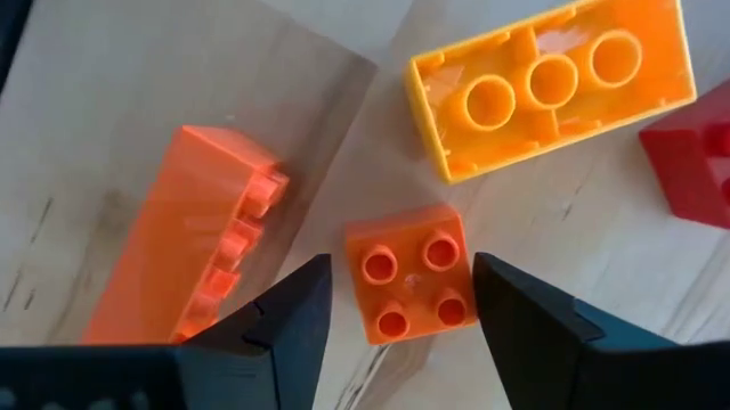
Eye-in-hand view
Q1. How big is the gap between the gripper tips and the long orange block at (187,238)?
A1. ~6 cm

Q2. Are your fingers closer to the small square orange block at (412,284) or the upturned yellow-orange block at (552,84)?
A2. The small square orange block

